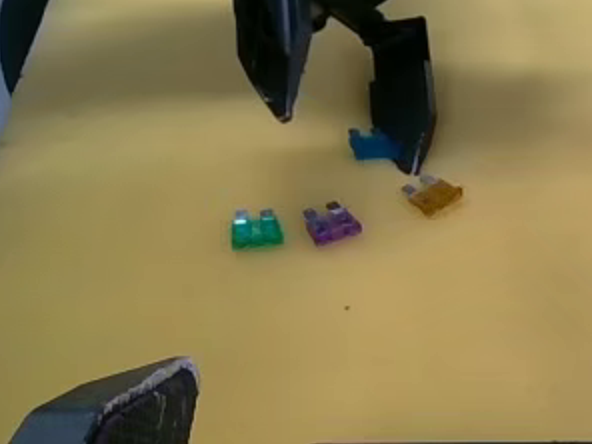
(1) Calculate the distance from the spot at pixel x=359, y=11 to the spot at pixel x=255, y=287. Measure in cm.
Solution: 14.0 centimetres.
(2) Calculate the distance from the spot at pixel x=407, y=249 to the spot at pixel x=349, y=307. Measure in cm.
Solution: 3.7 centimetres.
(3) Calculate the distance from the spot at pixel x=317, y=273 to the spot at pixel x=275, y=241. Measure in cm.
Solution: 2.2 centimetres.
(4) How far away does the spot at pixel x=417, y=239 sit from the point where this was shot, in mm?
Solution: 310 millimetres.
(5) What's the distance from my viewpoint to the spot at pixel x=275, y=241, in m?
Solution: 0.310 metres.
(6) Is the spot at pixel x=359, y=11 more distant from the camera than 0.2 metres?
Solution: Yes.
